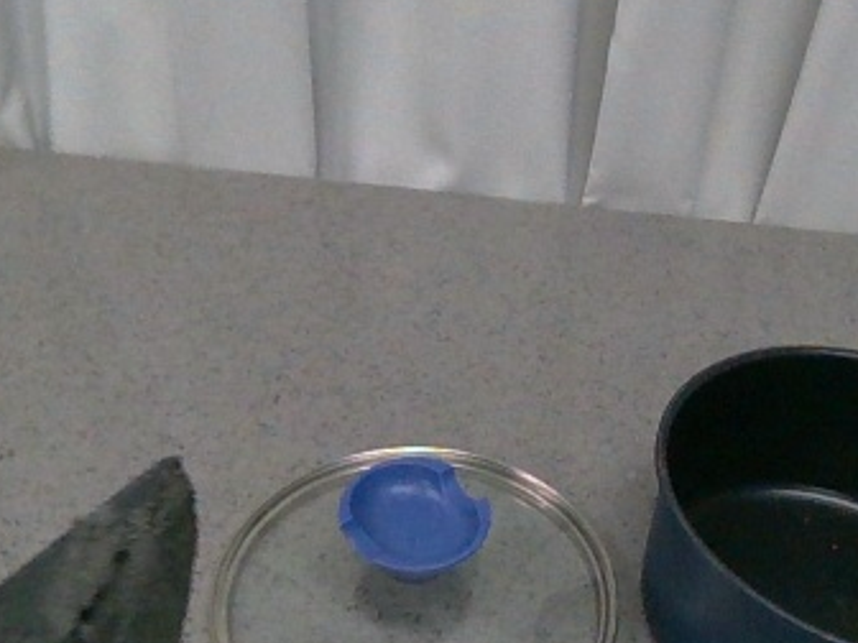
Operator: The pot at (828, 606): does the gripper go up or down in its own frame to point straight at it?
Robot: Move the gripper down.
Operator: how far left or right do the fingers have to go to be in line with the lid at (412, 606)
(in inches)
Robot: 1.7 in to the left, approximately.
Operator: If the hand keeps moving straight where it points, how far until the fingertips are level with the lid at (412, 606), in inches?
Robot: 8.9 in from the fingertips.
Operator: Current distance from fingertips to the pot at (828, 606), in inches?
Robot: It measures 14.9 in.
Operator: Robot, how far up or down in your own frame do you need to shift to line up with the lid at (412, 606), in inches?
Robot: A correction of 9.9 in down.
